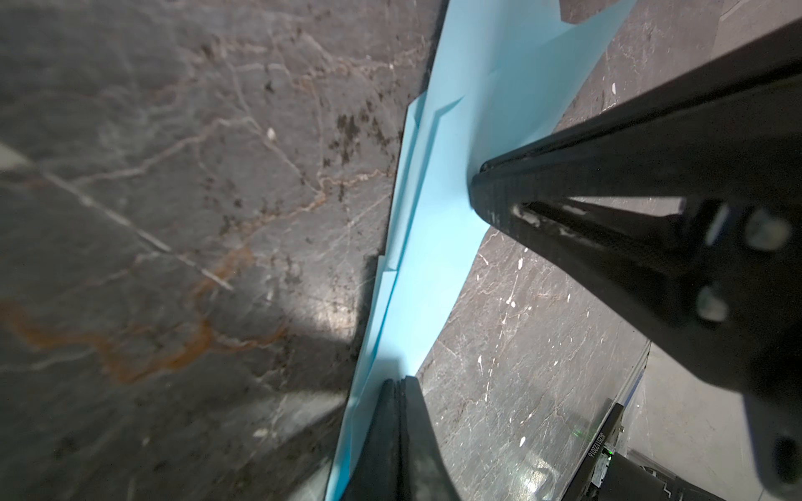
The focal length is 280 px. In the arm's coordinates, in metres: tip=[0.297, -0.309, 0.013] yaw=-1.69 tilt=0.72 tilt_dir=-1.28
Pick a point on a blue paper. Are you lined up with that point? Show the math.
Blue paper: pixel (483, 108)
Spot straight below the gripper: (390, 391)
Gap right in the picture ≈ 0.036 m
Gap up in the picture ≈ 0.090 m
Picture right, in the arm's axes = (cos(yaw), sin(yaw)) = (cos(-1.69), sin(-1.69)) = (-0.119, -0.993)
Picture up, in the arm's axes = (-sin(yaw), cos(yaw)) = (0.993, -0.119)
Move = gap right · picture right + gap up · picture up = 0.036 · (-0.119, -0.993) + 0.090 · (0.993, -0.119) = (0.085, -0.046) m
Target = tip + move = (0.297, -0.309) + (0.085, -0.046) = (0.382, -0.355) m
Distance to move = √(0.085² + (-0.046)²) = 0.097 m
Lined up (within 0.02 m)? 0.097 ≥ 0.02, so no
